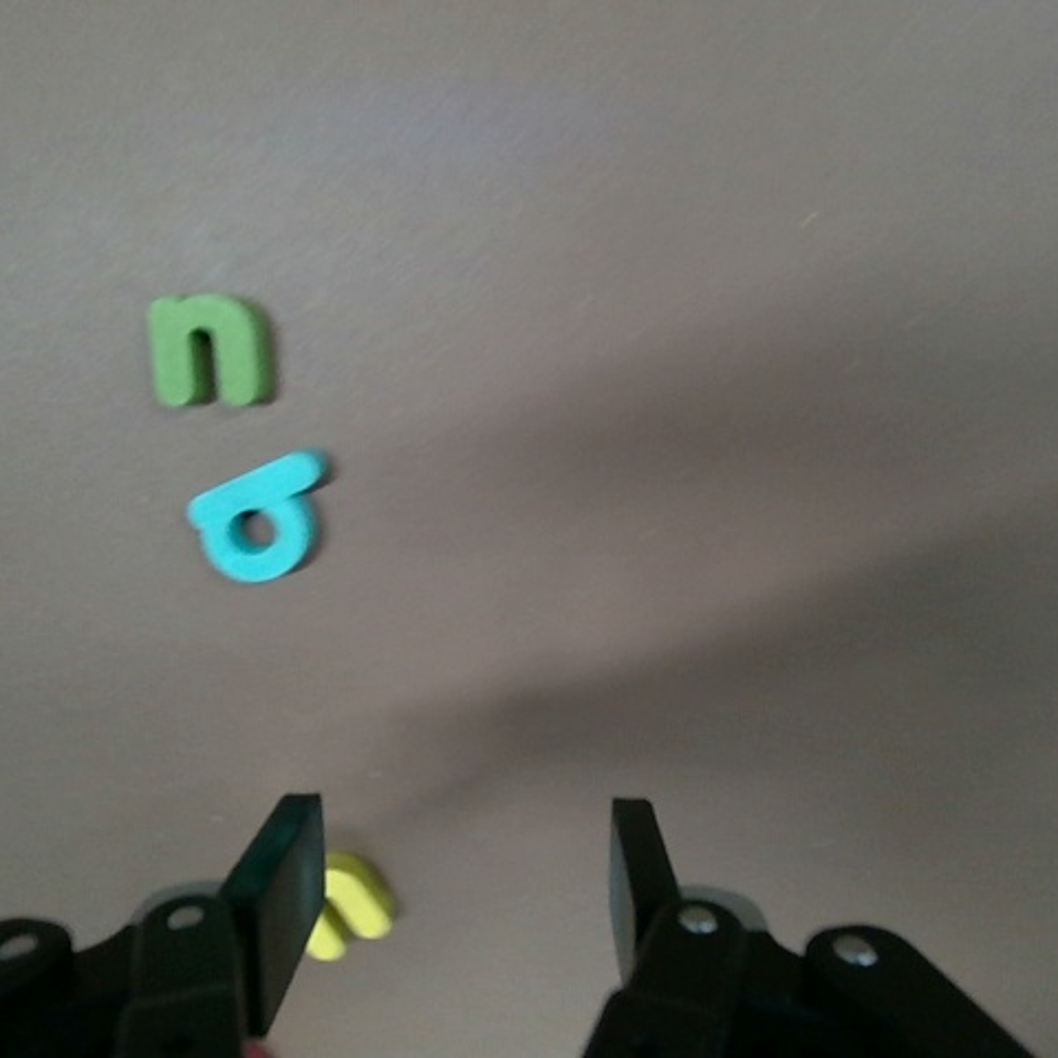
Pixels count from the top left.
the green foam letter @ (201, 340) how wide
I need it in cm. ~2.5 cm.
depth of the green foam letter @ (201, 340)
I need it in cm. ~19.0 cm.
